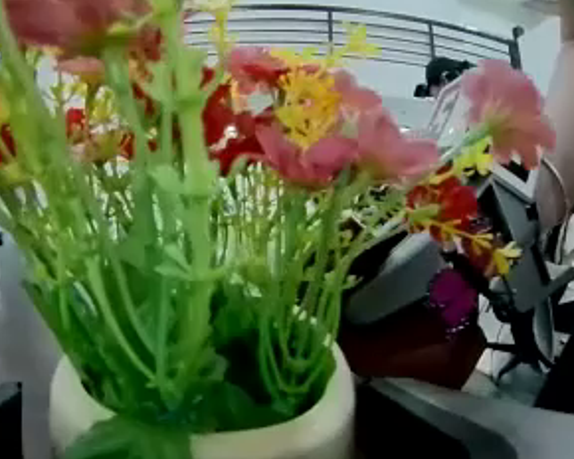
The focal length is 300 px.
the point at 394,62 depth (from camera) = 4.1 m
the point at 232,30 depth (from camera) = 3.8 m
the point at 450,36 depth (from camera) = 4.1 m
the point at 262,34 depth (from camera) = 3.9 m
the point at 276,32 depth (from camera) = 3.9 m
